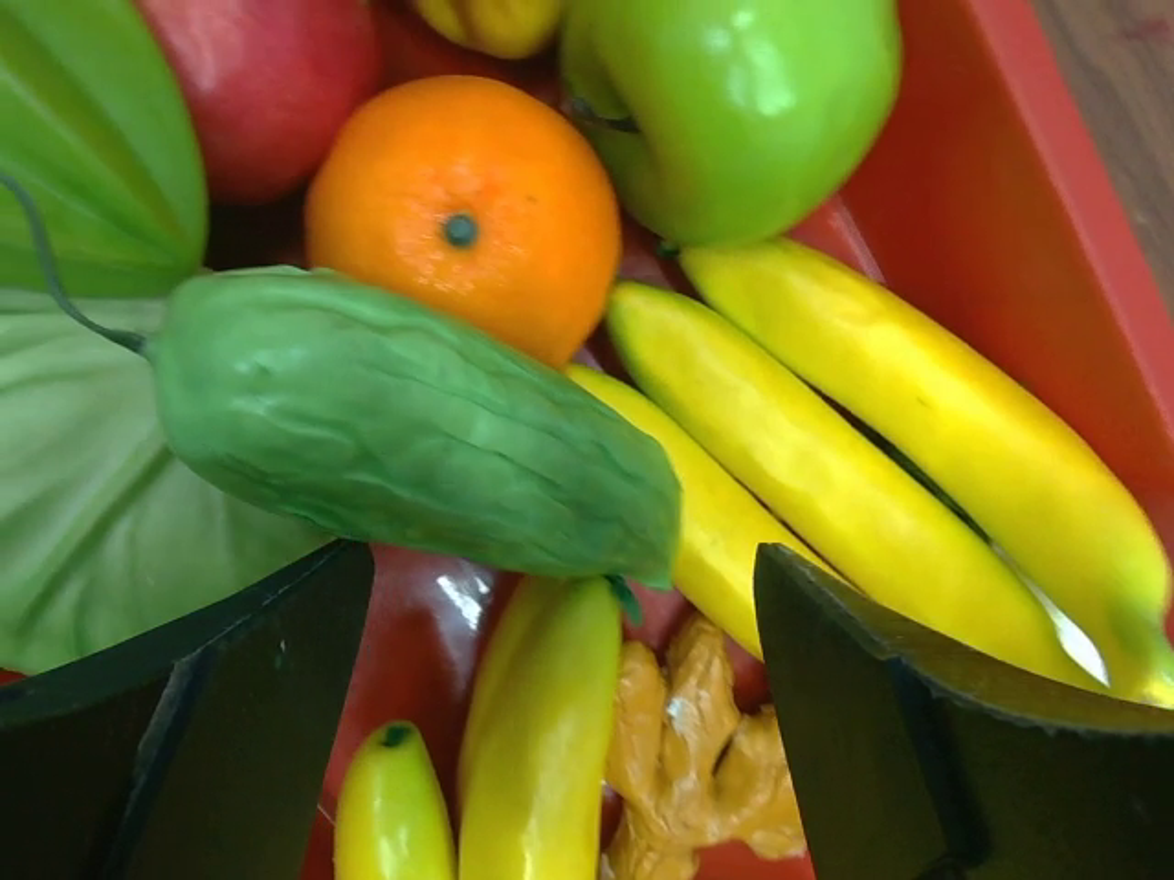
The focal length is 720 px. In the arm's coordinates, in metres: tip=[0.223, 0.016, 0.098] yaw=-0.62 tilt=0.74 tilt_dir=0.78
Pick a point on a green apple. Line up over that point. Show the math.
Green apple: at (727, 114)
Where the gripper would land: (559, 563)
Error right in the image ≈ 0.037 m
Error up in the image ≈ 0.095 m
Image right, in the arm's axes = (cos(yaw), sin(yaw)) = (cos(-0.62), sin(-0.62)) = (0.814, -0.581)
Image up, in the arm's axes = (-sin(yaw), cos(yaw)) = (0.581, 0.814)
Move = error right × image right + error up × image up = 0.037 × (0.814, -0.581) + 0.095 × (0.581, 0.814) = (0.085, 0.056) m
Target = tip + move = (0.223, 0.016) + (0.085, 0.056) = (0.308, 0.072) m
Distance to move = √(0.085² + 0.056²) = 0.102 m
Lined up to begin with (within 0.02 m)? 0.102 ≥ 0.02, so no
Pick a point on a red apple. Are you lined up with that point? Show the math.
Red apple: at (276, 72)
Where the gripper would land: (559, 563)
Error right in the image ≈ -0.056 m
Error up in the image ≈ 0.099 m
Image right, in the arm's axes = (cos(yaw), sin(yaw)) = (cos(-0.62), sin(-0.62)) = (0.814, -0.581)
Image up, in the arm's axes = (-sin(yaw), cos(yaw)) = (0.581, 0.814)
Move = error right × image right + error up × image up = -0.056 × (0.814, -0.581) + 0.099 × (0.581, 0.814) = (0.012, 0.113) m
Target = tip + move = (0.223, 0.016) + (0.012, 0.113) = (0.235, 0.129) m
Distance to move = √(0.012² + 0.113²) = 0.114 m
Lined up (within 0.02 m)? 0.114 ≥ 0.02, so no
